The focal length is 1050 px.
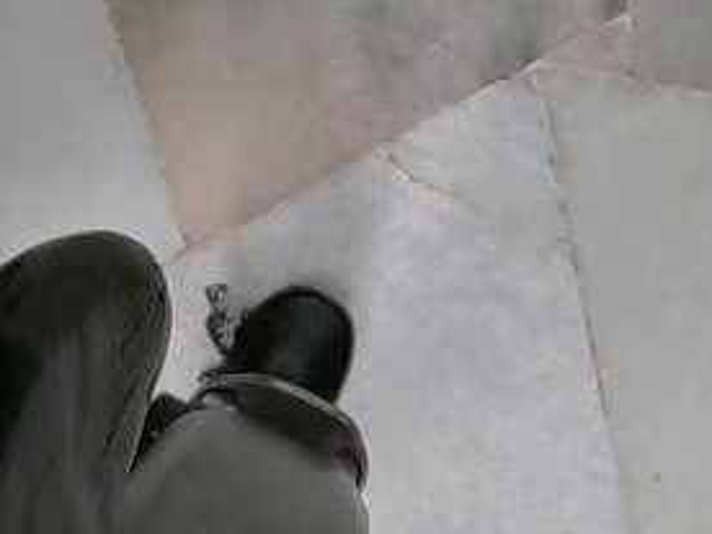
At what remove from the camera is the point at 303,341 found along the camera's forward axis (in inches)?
24.10

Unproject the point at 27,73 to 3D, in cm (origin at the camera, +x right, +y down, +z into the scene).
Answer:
(-19.2, -11.3, 60.2)

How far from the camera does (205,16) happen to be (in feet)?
1.975

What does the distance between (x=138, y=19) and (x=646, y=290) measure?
0.339 meters

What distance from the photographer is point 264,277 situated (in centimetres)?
62.2

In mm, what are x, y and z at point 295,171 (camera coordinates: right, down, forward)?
(-37, -56, 614)

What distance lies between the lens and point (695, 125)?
61.6 centimetres

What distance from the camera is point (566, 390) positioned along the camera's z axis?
0.635m

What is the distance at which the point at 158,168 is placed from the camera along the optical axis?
612 millimetres

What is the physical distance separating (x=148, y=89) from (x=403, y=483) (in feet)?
0.931

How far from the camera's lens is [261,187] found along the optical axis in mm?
615

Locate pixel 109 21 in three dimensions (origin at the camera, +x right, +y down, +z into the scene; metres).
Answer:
(-0.144, -0.142, 0.600)

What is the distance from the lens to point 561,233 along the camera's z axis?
62.2cm

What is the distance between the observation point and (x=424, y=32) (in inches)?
23.85

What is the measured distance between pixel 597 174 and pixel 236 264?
0.220 meters

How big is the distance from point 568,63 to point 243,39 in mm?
190

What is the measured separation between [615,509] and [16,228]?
15.85 inches
